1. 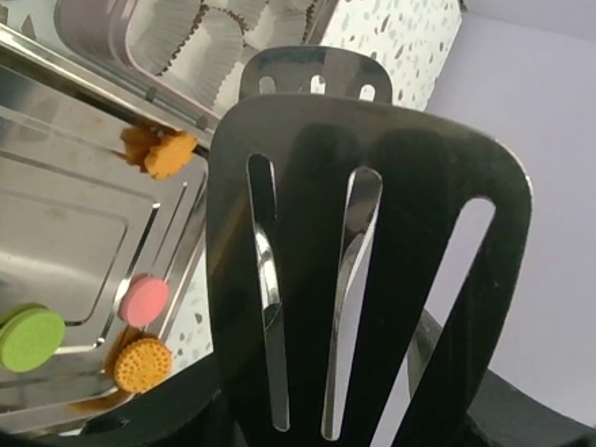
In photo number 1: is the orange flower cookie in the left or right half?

Left

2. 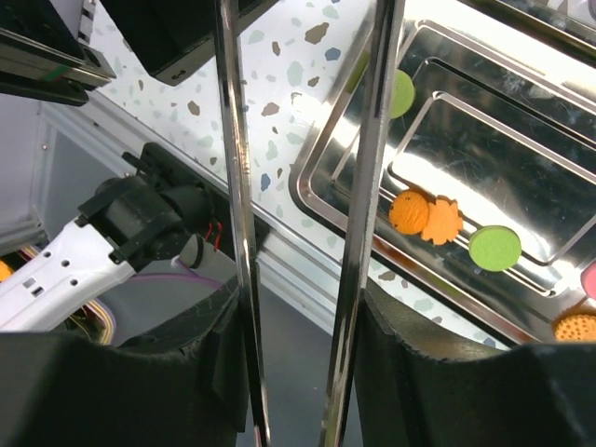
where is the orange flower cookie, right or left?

Right

